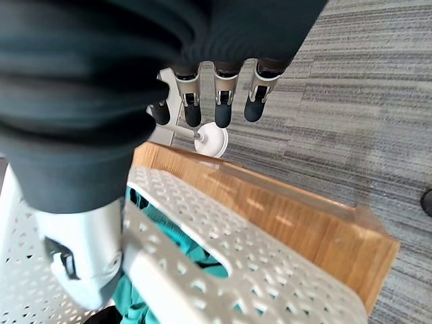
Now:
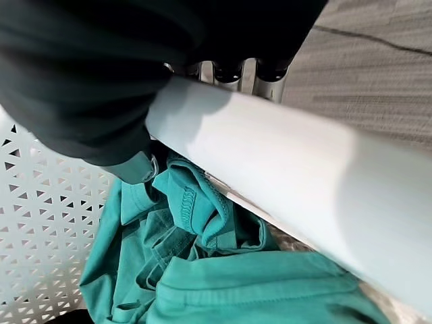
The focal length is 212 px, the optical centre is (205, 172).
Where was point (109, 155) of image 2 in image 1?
on the gripper
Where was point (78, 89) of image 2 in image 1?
on the gripper
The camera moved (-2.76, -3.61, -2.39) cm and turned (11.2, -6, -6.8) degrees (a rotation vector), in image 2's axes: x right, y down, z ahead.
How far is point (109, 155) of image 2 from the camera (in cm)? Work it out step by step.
Same point in image 1: it moves with the camera, so can't triangulate
Estimated depth ≈ 6.7 cm
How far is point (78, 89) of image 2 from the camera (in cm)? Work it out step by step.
Same point in image 1: it moves with the camera, so can't triangulate
Estimated depth ≈ 4.3 cm
